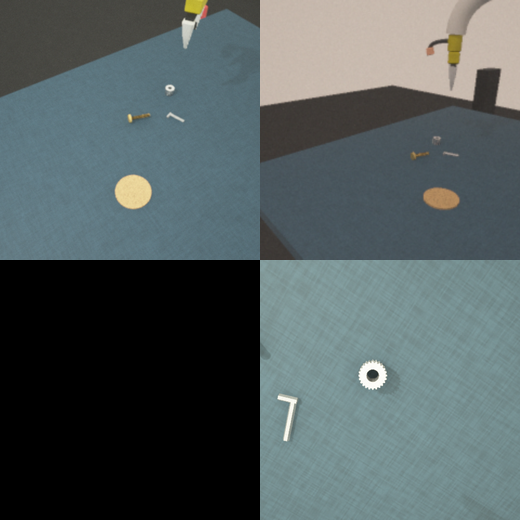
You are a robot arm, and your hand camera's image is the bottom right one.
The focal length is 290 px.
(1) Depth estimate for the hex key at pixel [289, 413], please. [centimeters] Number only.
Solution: 31.0
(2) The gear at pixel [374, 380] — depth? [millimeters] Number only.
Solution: 297
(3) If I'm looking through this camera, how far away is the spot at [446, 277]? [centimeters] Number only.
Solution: 29.8
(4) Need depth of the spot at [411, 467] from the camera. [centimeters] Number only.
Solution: 33.7
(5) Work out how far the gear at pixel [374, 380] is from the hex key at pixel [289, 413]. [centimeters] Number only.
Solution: 9.9
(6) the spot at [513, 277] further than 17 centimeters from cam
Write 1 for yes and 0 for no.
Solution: 1
